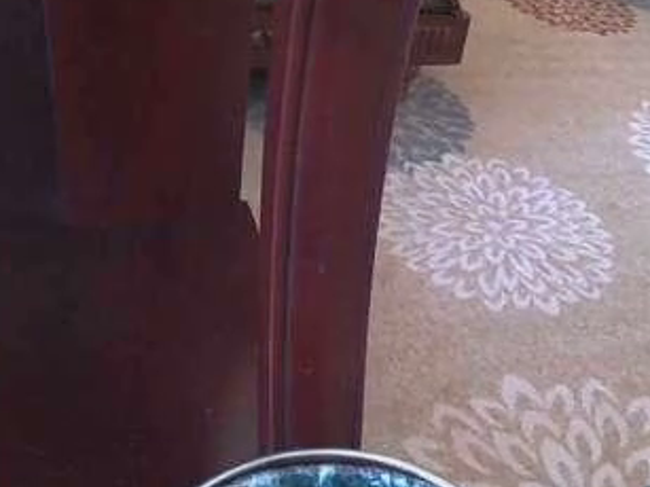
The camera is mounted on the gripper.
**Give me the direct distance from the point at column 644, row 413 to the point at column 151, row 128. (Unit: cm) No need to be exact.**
About 59 centimeters

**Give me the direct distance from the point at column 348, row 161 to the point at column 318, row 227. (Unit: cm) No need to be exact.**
About 5 centimeters

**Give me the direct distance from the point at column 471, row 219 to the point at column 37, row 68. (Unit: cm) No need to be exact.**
About 56 centimeters

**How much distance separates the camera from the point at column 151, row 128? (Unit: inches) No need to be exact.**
About 33 inches

